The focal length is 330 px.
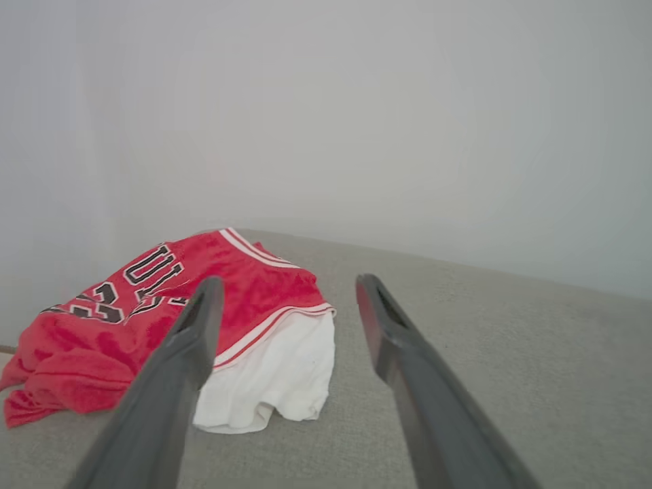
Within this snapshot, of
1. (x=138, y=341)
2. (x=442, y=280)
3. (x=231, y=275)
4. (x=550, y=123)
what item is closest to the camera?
(x=138, y=341)

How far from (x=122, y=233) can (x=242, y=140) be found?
0.373 meters

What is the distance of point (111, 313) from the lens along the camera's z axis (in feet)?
1.006

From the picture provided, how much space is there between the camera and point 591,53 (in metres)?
0.505

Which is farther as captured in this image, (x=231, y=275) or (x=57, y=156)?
(x=57, y=156)

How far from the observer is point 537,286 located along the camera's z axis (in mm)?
439

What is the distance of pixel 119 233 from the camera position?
2.359 feet

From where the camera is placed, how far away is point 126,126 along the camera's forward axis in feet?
1.985

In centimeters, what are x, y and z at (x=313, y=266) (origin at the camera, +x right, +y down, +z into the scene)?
(-1.7, 3.0, 45.5)

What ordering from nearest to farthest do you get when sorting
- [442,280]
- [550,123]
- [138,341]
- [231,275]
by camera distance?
1. [138,341]
2. [231,275]
3. [442,280]
4. [550,123]

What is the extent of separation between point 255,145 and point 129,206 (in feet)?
1.073

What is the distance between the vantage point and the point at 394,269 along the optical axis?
0.459 m

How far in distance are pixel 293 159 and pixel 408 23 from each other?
11.03 inches

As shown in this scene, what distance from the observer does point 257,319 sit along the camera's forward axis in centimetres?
32.6

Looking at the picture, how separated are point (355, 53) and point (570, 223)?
48.5 cm

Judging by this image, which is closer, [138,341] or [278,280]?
[138,341]

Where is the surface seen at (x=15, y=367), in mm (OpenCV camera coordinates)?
(-240, 97, 230)

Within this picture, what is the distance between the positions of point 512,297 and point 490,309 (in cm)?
4.4

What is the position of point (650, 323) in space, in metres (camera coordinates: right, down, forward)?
(0.359, 0.088, 0.384)

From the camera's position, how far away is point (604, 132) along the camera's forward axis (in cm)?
55.2

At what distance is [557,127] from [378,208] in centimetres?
31.3

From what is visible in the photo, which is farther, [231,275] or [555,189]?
[555,189]

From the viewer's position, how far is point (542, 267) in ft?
2.138
